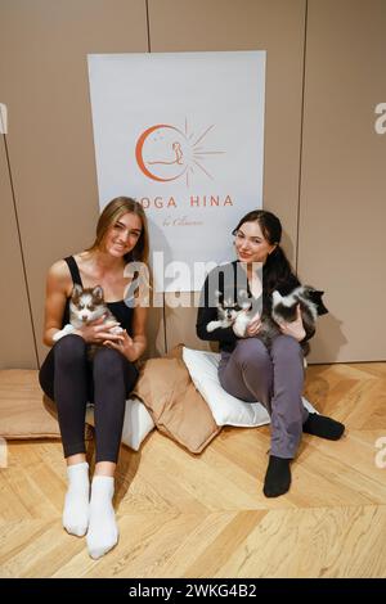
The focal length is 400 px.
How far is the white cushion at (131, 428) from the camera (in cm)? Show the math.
Edges: (88, 405), (146, 438)
Actual size ≈ 29.3 cm
Size in pixels = sqrt((146 - 88)^2 + (438 - 405)^2) = 67 px
Distance = focal length * actual size / size in pixels = 400 * 29.3 / 67 = 174.9 cm
